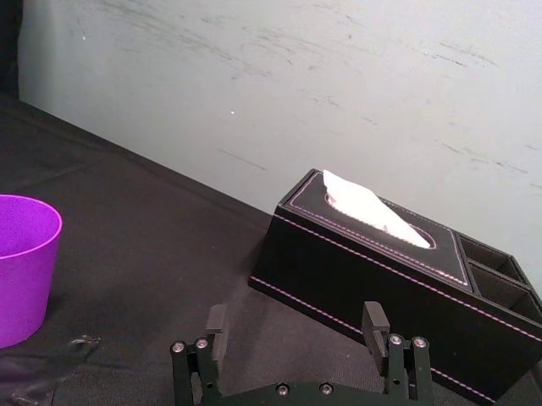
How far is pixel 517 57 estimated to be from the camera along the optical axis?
51.2 centimetres

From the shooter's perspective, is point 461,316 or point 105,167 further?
point 105,167

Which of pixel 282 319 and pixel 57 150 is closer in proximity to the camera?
pixel 282 319

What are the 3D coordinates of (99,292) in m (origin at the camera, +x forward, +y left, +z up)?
(0.266, 0.140, -0.068)

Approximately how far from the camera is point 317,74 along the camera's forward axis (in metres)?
0.62

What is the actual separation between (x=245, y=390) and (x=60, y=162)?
13.87 inches

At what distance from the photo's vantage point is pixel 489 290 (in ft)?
1.01

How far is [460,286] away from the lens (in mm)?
259

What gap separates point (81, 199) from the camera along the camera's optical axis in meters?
0.36

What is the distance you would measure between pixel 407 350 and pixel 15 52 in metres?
0.94

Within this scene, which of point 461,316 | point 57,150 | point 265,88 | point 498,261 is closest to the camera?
point 461,316

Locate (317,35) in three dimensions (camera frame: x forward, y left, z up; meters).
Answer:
(0.594, -0.077, 0.311)

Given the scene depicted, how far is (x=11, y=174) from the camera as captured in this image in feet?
1.18

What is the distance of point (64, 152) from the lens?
0.43 metres

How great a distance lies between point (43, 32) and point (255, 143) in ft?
1.92

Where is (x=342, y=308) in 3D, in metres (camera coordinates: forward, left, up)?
(0.299, -0.061, -0.090)

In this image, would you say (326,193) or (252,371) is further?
(326,193)

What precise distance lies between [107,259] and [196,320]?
0.334 ft

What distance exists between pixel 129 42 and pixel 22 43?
32.1 centimetres

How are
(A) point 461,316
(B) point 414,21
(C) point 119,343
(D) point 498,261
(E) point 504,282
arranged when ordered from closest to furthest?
(C) point 119,343, (A) point 461,316, (E) point 504,282, (D) point 498,261, (B) point 414,21

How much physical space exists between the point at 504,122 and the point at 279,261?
0.49m

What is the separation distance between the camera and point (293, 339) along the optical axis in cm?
28.7

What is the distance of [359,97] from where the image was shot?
0.61m
